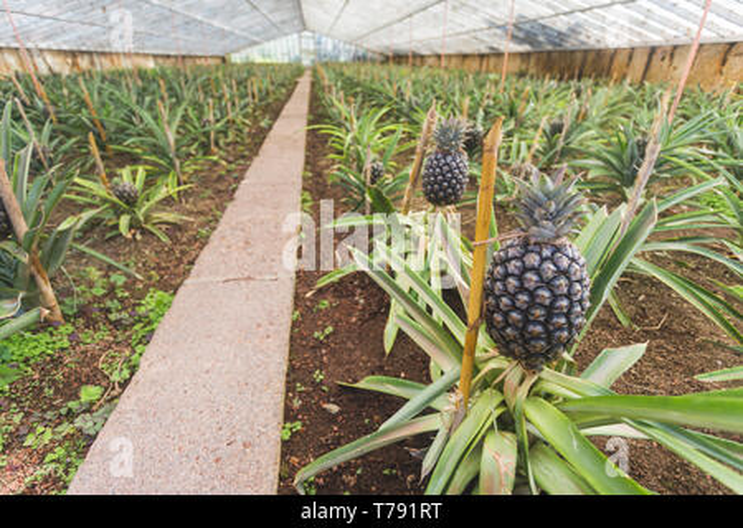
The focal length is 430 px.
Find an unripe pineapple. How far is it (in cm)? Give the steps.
Pixel: (539, 278)
Opposite edges: (529, 368), (558, 170)
Apparent size = √((558 − 529)² + (368 − 170)²) = 200 px
Physical size ≈ 25.7 cm
Depth = focal length × physical size / apparent size = 430 × 25.7 / 200 = 55.3 cm
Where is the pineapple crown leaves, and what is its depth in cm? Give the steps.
Pixel: (548, 207)
Opposite edges: (542, 241), (558, 169)
Apparent size = √((558 − 542)² + (241 − 169)²) = 74 px
Physical size ≈ 9.4 cm
Depth = focal length × physical size / apparent size = 430 × 9.4 / 74 = 54.6 cm
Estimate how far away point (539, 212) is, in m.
0.534
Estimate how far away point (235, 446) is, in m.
0.777
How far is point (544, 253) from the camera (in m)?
0.541
